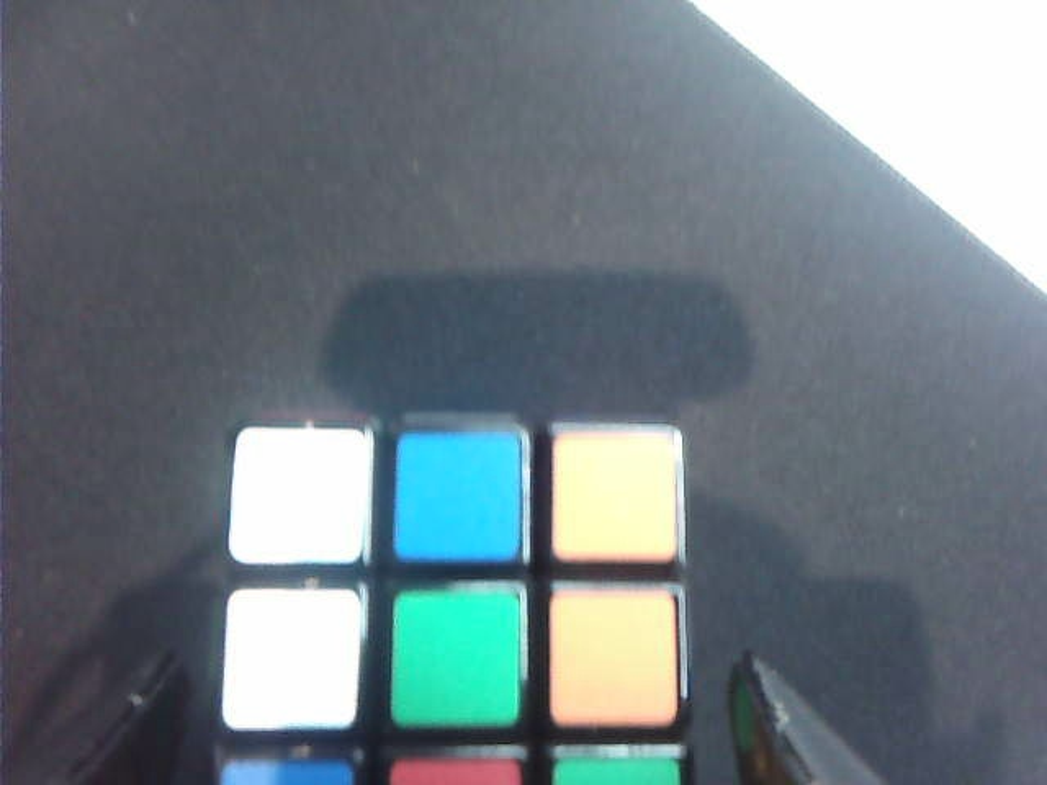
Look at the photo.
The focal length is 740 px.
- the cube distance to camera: 9 cm
